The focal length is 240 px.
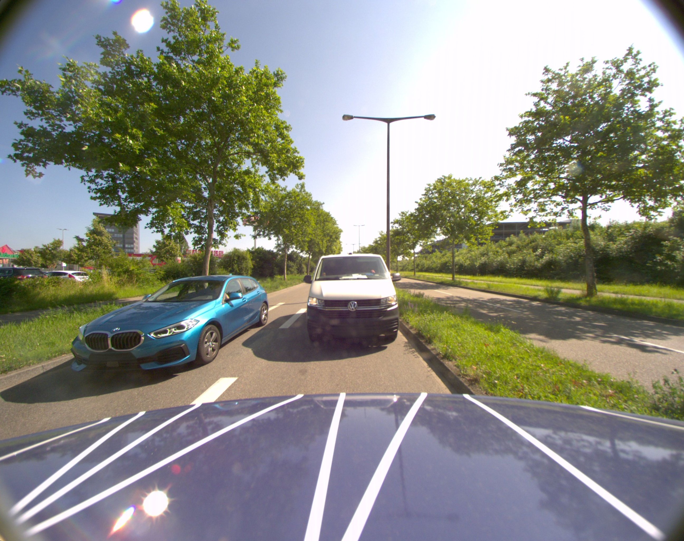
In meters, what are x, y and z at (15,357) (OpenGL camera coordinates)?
(-5.93, -1.52, -4.34)

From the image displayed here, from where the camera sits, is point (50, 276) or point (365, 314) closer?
point (365, 314)

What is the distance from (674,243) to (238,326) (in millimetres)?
30335

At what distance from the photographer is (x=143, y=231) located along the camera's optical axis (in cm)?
1143

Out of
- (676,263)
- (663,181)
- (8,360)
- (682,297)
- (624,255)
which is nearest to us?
(8,360)

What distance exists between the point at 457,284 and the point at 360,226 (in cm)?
2948

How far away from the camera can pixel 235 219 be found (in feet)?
43.0

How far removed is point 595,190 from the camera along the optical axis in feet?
34.9

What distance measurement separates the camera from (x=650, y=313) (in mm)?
7977

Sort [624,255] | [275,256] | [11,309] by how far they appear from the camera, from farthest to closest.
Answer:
[275,256], [624,255], [11,309]

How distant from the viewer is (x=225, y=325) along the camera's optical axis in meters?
4.63

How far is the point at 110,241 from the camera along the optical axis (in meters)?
21.8

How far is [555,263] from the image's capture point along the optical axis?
83.4 feet

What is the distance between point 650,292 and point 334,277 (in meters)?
20.1

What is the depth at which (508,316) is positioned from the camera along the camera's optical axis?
8.57 m

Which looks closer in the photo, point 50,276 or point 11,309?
point 11,309

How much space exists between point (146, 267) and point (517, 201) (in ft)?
79.4

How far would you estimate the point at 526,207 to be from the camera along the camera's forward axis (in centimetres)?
1491

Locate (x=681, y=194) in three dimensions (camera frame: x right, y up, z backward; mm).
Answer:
(11491, 2656, -8163)

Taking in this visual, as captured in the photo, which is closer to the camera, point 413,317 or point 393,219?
point 413,317

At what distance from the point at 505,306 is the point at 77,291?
20934 mm

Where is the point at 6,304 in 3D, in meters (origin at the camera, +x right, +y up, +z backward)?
(-13.50, -1.25, -9.62)

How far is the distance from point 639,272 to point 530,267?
946cm
